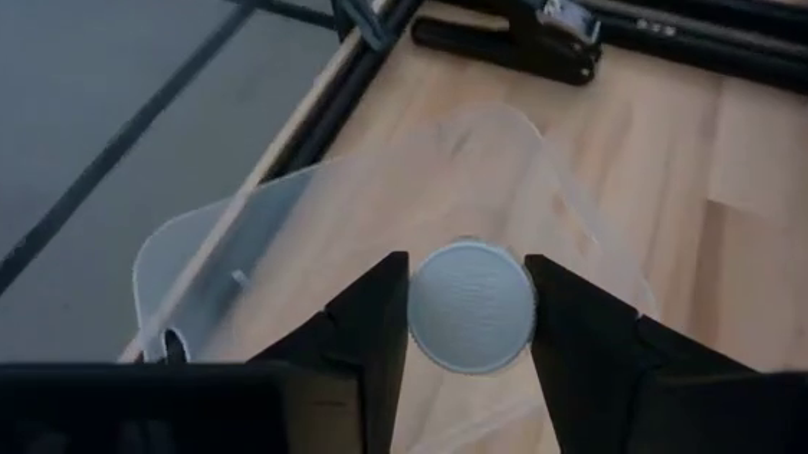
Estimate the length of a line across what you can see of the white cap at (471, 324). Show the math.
Actual span ≈ 2.8 cm
Endpoints: (471, 240), (471, 374)
Apparent span = 374 - 240 = 134 px
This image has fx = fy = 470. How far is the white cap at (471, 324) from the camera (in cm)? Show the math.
Depth = focal length · actual span / apparent span = 470 · 2.8 / 134 = 9.8 cm
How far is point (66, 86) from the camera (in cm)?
130.7
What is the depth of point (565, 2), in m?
0.350
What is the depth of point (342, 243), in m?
0.299
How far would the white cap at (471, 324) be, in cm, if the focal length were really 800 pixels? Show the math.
Depth = focal length · actual span / apparent span = 800 · 2.8 / 134 = 16.7 cm
